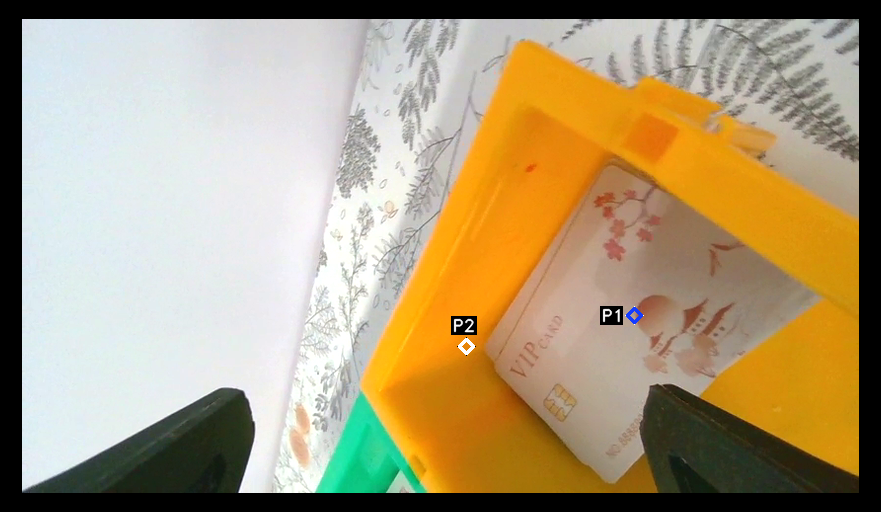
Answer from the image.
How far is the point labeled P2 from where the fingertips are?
57 millimetres.
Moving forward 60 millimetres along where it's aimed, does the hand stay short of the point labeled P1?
No.
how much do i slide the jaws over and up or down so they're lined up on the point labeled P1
Right by 52 millimetres, up by 6 millimetres.
